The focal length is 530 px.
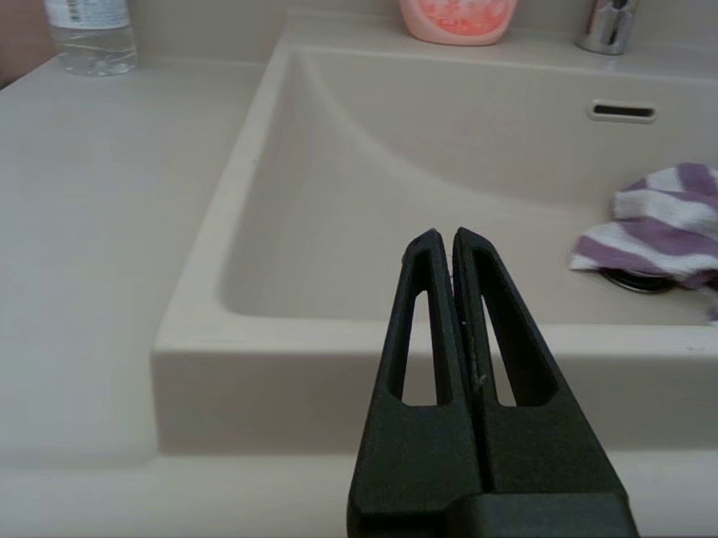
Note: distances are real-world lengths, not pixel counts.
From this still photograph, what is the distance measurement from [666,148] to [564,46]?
13.8cm

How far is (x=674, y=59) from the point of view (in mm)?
492

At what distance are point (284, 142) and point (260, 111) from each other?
2.4cm

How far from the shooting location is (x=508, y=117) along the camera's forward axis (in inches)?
17.85

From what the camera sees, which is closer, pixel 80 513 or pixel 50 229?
pixel 80 513

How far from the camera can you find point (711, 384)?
0.18 meters

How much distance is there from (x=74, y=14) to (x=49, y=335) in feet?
1.09

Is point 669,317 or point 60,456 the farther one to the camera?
point 669,317

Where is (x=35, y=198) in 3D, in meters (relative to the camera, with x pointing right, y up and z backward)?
(-0.202, 0.044, -0.344)

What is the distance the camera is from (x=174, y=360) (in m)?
0.17

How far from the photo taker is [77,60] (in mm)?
484

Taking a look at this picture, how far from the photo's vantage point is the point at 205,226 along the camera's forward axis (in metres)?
0.22

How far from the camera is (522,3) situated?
0.52 meters

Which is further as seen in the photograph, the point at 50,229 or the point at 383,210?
the point at 383,210

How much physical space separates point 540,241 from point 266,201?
26.6 centimetres

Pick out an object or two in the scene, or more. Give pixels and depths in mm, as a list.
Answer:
- round chrome drain plug [637,279]: 405 mm

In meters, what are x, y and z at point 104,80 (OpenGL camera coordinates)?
(-0.230, 0.172, -0.494)

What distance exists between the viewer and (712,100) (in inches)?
17.65
